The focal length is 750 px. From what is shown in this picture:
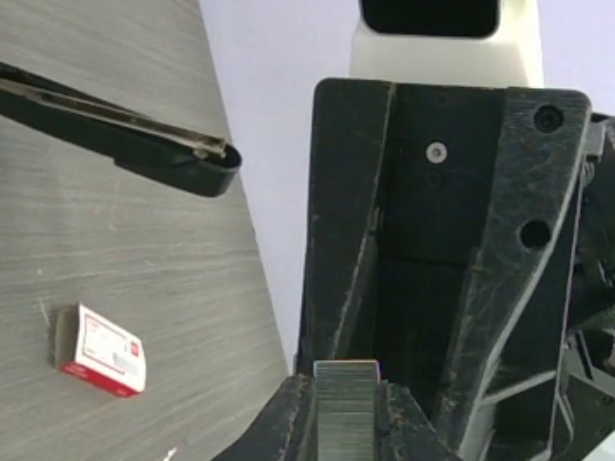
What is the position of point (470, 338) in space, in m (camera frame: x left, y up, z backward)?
(-0.037, -0.025, -0.166)

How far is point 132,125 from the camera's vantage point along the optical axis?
41.3 cm

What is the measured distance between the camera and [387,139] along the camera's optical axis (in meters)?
0.206

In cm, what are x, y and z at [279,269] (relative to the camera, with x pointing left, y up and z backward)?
(2.9, -4.4, -81.7)

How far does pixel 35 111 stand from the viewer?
0.409 m

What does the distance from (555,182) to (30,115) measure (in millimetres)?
309

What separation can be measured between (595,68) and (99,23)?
1.512 ft

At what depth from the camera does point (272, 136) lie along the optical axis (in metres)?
0.827

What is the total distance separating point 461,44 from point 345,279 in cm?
8.5

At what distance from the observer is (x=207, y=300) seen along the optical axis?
0.655 metres

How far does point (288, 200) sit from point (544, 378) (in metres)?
0.633

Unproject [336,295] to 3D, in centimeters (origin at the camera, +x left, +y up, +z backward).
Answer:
(-0.8, -1.6, -18.3)

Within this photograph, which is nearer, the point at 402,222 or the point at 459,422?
the point at 459,422

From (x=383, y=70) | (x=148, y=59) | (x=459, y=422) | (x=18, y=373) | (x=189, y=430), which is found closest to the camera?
(x=459, y=422)

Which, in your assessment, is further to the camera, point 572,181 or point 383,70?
point 383,70

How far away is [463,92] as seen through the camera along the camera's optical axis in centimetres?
20.6

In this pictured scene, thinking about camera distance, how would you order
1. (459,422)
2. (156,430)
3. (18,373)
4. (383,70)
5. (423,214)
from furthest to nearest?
(156,430)
(18,373)
(383,70)
(423,214)
(459,422)

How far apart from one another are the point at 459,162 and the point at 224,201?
1.839ft

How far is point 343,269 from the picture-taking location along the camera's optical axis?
0.614ft

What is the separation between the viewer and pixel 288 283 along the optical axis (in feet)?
2.668

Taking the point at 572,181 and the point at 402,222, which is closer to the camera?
the point at 572,181

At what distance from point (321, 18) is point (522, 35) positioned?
2.047 ft

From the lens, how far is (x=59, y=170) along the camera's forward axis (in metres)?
0.499
